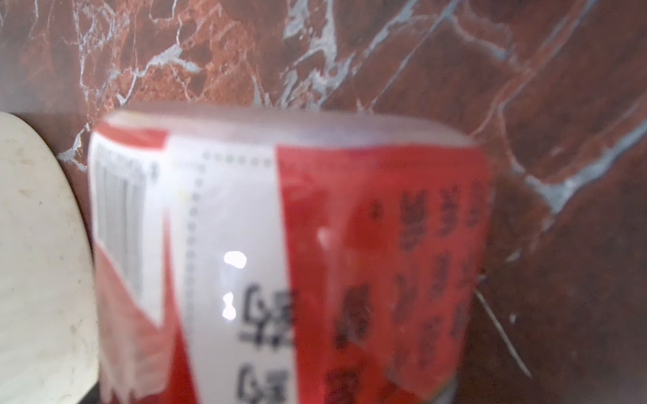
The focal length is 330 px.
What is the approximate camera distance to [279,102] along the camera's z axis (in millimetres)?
109

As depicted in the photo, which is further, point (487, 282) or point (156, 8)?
point (156, 8)

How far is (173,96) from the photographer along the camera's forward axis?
0.411 feet

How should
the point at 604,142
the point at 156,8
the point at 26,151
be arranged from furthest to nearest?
the point at 26,151, the point at 156,8, the point at 604,142

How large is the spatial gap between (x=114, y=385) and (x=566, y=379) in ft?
0.325

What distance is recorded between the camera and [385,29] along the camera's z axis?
0.310ft

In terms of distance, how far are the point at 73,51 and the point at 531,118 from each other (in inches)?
7.62

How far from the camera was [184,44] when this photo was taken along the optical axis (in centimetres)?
12.0

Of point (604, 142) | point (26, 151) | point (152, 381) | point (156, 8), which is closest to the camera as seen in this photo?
point (152, 381)

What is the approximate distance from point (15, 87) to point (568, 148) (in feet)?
0.872

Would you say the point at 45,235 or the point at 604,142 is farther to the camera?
the point at 45,235

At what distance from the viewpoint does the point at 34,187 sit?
0.140 meters

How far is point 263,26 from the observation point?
0.351 feet

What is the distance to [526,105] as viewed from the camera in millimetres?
87

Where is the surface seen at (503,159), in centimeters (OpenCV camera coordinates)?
(4.2, -1.0, 9.0)

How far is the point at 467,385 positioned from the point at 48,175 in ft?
0.638

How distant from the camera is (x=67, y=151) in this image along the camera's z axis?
0.156 m

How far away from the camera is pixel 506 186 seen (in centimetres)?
9.0

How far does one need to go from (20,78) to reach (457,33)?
0.770 feet

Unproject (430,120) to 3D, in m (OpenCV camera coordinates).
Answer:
(0.027, -0.021, 0.094)

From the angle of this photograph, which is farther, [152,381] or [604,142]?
[604,142]

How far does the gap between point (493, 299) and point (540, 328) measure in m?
0.010

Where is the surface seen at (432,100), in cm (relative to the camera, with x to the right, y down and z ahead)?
(2.8, -2.6, 9.3)
